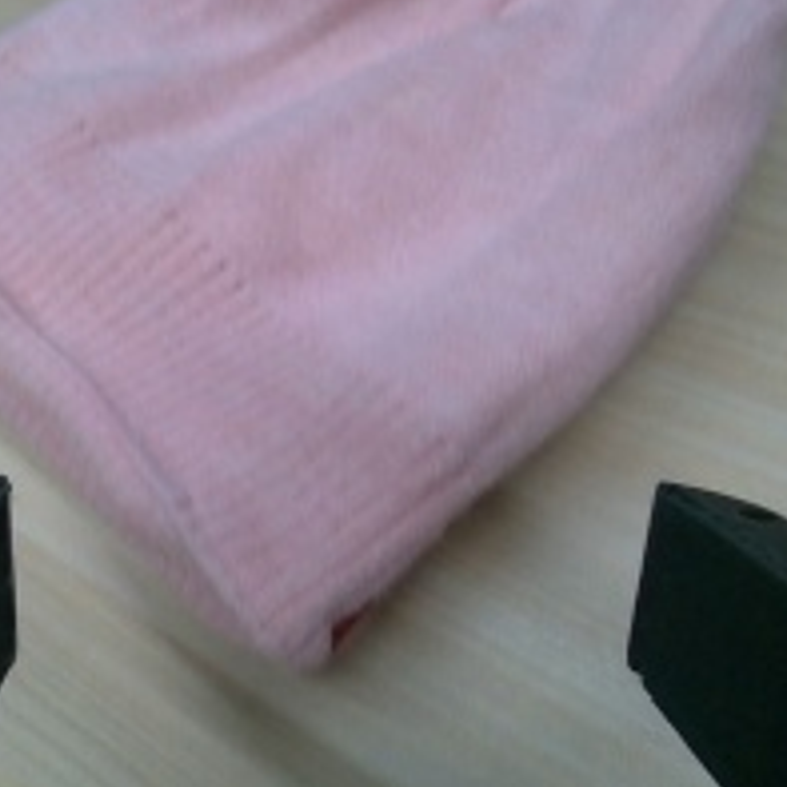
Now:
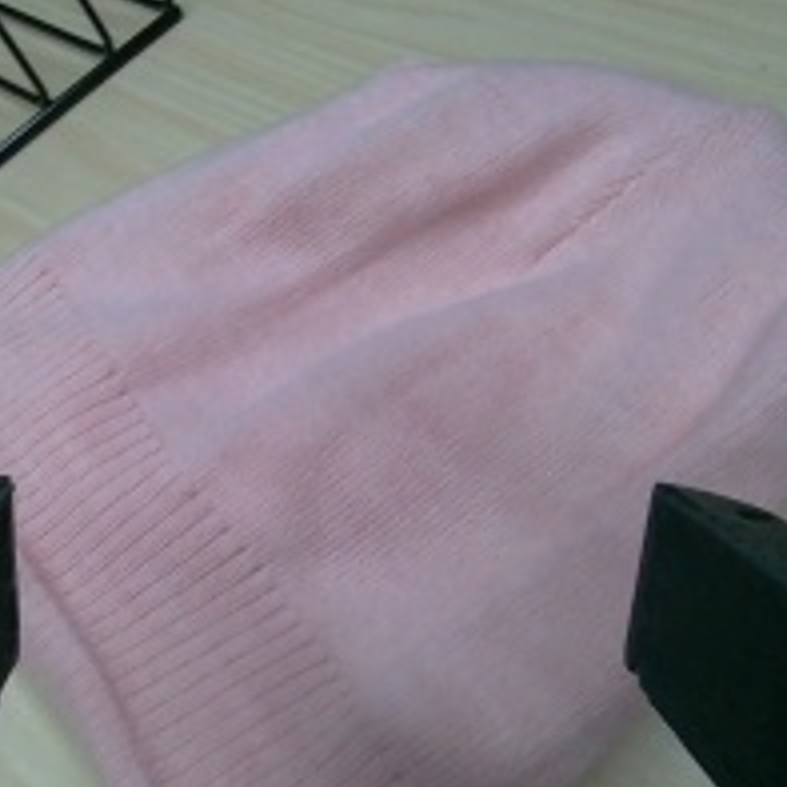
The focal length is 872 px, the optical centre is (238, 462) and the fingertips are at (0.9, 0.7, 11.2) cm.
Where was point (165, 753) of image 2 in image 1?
[159, 437]
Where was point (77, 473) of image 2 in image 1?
[52, 213]
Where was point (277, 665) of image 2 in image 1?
[267, 359]
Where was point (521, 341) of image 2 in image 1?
[487, 63]
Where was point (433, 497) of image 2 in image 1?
[411, 202]
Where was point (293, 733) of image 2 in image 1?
[288, 403]
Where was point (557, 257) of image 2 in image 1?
[518, 4]
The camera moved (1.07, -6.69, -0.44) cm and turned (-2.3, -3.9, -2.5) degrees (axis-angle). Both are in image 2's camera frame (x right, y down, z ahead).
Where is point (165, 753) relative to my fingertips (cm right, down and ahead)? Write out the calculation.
In image 1: (159, 437)
Lens distortion: small
With the camera's turn undone = (159, 437) rotated by (2.3, 3.9, 2.5) degrees = (220, 400)
Disparity in y = 400 - 753 = -353 px
Pixels from centre = 400 - 462 = -62 px
Depth = (focal length * move down - pixels from centre * move ahead) / disparity = (872 * (-6.69) - (-62) * (-0.44)) / (-353) = (-5833.68 - 27.28) / (-353) = -5860.96 / (-353) = 16.6 cm
Right of the camera = (x - centre x) * depth / focal length = (165 - 238) * 16.6 / 872 = -1.4 cm
Down from the camera = (y - centre y) * depth / focal length = (753 - 462) * 16.6 / 872 = 5.5 cm
From the fingertips = (right, down, depth) - fingertips = (-1.4, 5.5, 16.6) - (0.9, 0.7, 11.2) = (-2.3, 4.8, 5.4) cm
If I closed now, would that point be between the fingertips? no
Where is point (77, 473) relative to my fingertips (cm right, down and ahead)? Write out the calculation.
In image 1: (52, 213)
Lens distortion: small
With the camera's turn undone = (52, 213) rotated by (2.3, 3.9, 2.5) degrees = (123, 171)
Disparity in y = 171 - 473 = -302 px
Pixels from centre = 171 - 462 = -291 px
Depth = (focal length * move down - pixels from centre * move ahead) / disparity = (872 * (-6.69) - (-291) * (-0.44)) / (-302) = (-5833.68 - 128.04) / (-302) = -5961.72 / (-302) = 19.7 cm
Right of the camera = (x - centre x) * depth / focal length = (77 - 238) * 19.7 / 872 = -3.6 cm
Down from the camera = (y - centre y) * depth / focal length = (473 - 462) * 19.7 / 872 = 0.2 cm
From the fingertips = (right, down, depth) - fingertips = (-3.6, 0.2, 19.7) - (0.9, 0.7, 11.2) = (-4.5, -0.5, 8.5) cm
If I closed now, would that point be between the fingertips? no
